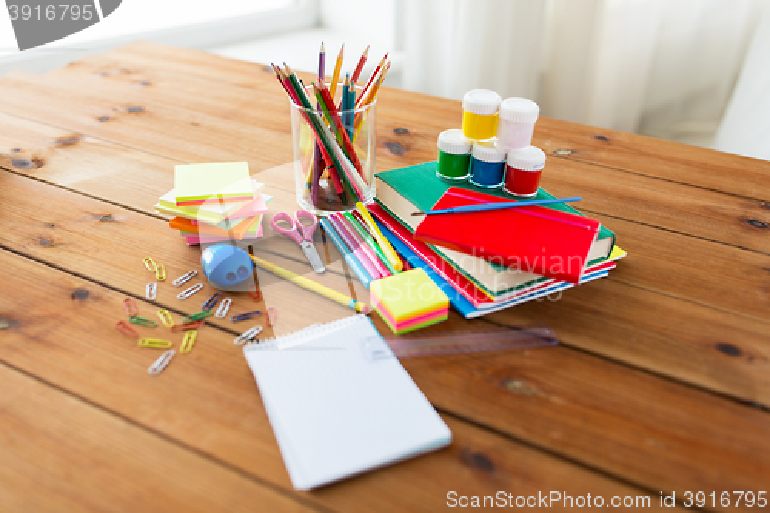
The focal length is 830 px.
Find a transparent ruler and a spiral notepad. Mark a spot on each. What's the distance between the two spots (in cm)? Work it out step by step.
Transparent ruler: at (462, 342), depth ≈ 68.4 cm
Spiral notepad: at (341, 402), depth ≈ 62.4 cm
Difference in the image plane ≈ 10.4 cm
Depth difference = 68.4 - 62.4 = 6.0 cm
Distance = sqrt(difference in the image plane^2 + depth difference^2) = sqrt(10.4^2 + 6.0^2) = 12.0 cm
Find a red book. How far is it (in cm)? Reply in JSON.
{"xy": [513, 234], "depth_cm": 71.9}
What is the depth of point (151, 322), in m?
0.699
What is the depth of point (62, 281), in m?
0.751
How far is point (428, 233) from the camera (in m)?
0.727
